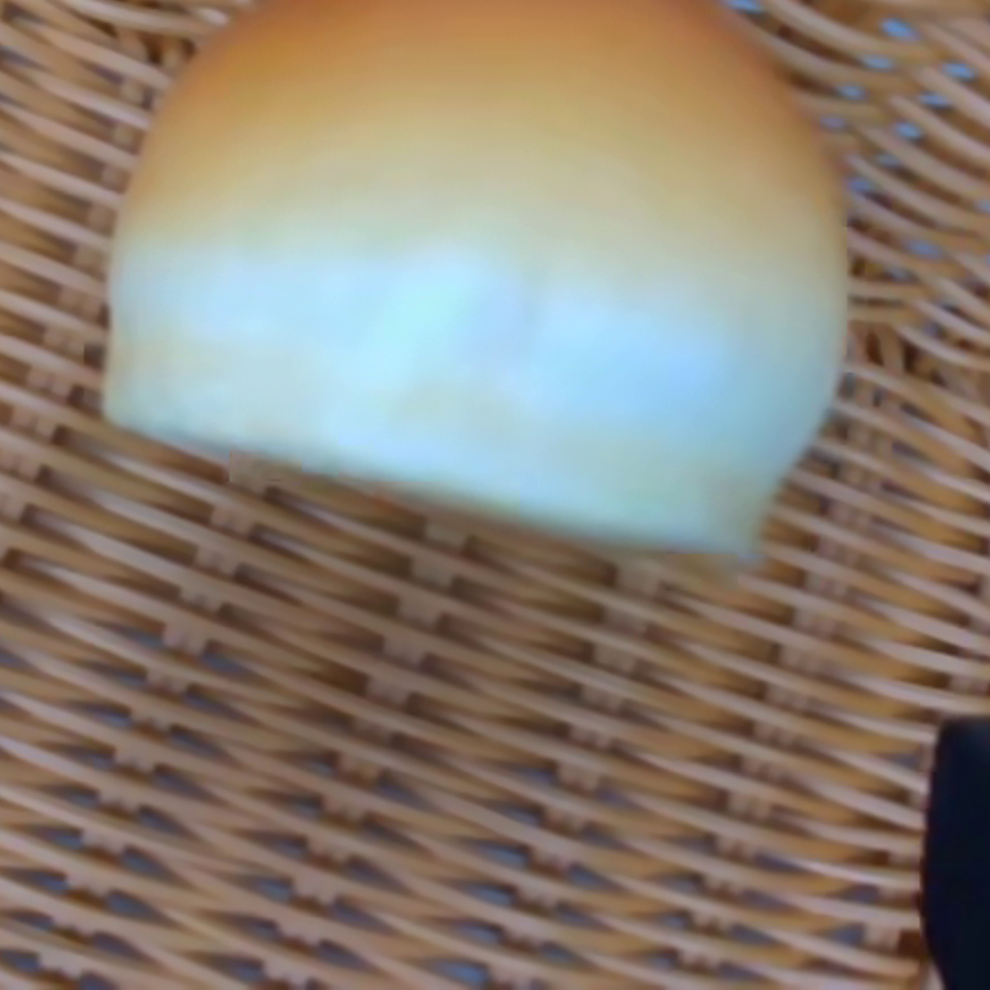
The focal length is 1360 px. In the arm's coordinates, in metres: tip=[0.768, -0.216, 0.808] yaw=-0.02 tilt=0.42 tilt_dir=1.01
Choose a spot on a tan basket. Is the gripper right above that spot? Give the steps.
Tan basket: pixel (241, 730)
Spot straight below the gripper: (322, 693)
Error right in the image: about -0.010 m
Error up in the image: about -0.003 m
Image right, in the arm's axes = (cos(yaw), sin(yaw)) = (cos(-0.02), sin(-0.02)) = (1.000, -0.020)
Image up, in the arm's axes = (-sin(yaw), cos(yaw)) = (0.020, 1.000)
Move = error right * image right + error up * image up = -0.010 * (1.000, -0.020) + (-0.003) * (0.020, 1.000) = (-0.010, -0.003) m
Goal = tip + move = (0.768, -0.216) + (-0.010, -0.003) = (0.758, -0.219) m
Distance to move = sqrt((-0.010)^2 + (-0.003)^2) = 0.010 m
Lined up (within 0.02 m)? 0.010 < 0.02, so yes
